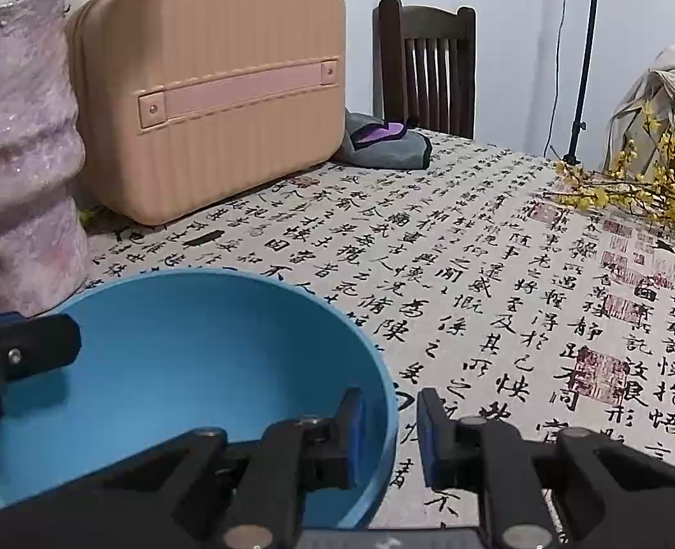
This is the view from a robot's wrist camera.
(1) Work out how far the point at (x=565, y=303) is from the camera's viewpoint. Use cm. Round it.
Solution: ~35 centimeters.
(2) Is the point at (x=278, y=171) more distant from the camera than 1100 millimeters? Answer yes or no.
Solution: No.
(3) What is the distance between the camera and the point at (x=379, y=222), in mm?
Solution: ~471 millimeters.
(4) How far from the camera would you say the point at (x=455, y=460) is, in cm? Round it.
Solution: ~9 centimeters.
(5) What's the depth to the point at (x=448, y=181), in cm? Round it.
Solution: ~58 centimeters.
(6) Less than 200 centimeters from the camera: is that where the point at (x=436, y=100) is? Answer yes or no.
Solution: Yes.
